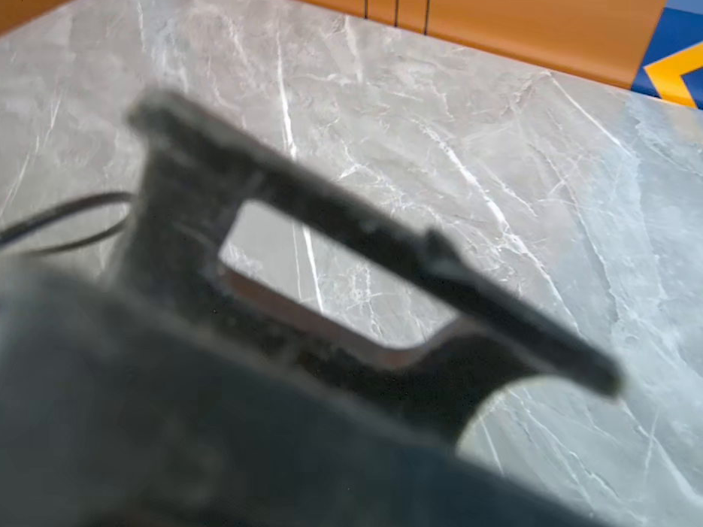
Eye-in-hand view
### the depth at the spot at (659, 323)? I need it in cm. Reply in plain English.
Looking through the camera, the spot at (659, 323) is about 29.0cm away.

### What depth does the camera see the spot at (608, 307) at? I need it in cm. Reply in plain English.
The z-distance from the camera to the spot at (608, 307) is 29.6cm.

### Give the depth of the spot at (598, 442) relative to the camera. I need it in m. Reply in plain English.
Seen from the camera, the spot at (598, 442) lies at a depth of 0.250m.

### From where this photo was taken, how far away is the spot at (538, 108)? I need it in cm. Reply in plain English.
The spot at (538, 108) appears at a camera distance of 41.6cm.

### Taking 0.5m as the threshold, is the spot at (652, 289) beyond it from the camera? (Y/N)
N

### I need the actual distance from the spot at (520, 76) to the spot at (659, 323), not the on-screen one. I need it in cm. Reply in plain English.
A straight line from the spot at (520, 76) to the spot at (659, 323) would be 24.3cm long.

